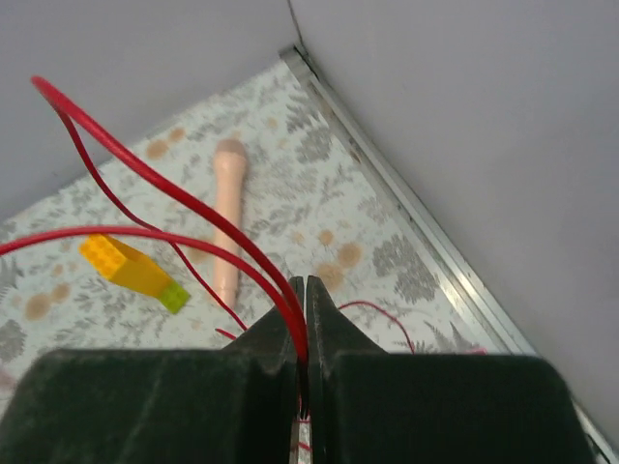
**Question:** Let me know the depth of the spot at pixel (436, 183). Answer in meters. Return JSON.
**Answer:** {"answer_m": 0.424}

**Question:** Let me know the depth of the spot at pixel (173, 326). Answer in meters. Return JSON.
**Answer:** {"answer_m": 0.493}

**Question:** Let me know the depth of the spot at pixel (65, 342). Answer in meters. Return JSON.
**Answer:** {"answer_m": 0.517}

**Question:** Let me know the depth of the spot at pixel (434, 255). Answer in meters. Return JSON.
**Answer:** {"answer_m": 0.466}

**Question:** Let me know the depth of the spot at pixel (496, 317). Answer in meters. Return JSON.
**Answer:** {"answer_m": 0.437}

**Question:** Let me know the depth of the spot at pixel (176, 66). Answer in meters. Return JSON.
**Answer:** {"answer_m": 0.567}

